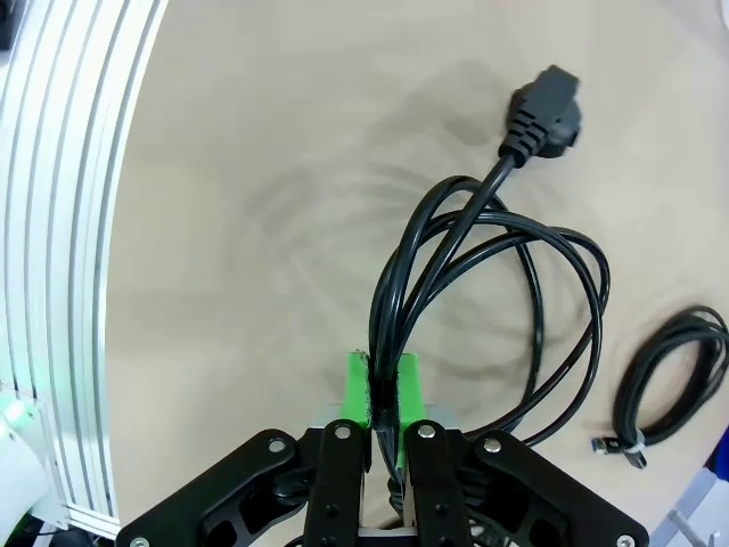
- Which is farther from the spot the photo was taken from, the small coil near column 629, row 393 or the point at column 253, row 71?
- The small coil near column 629, row 393 is the more distant one.
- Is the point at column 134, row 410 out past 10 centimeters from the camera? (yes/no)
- Yes
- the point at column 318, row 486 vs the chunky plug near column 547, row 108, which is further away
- The chunky plug near column 547, row 108 sits farther back.
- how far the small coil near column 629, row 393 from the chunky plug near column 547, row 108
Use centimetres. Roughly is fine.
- Approximately 21 centimeters.
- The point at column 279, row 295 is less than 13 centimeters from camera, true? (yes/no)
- No
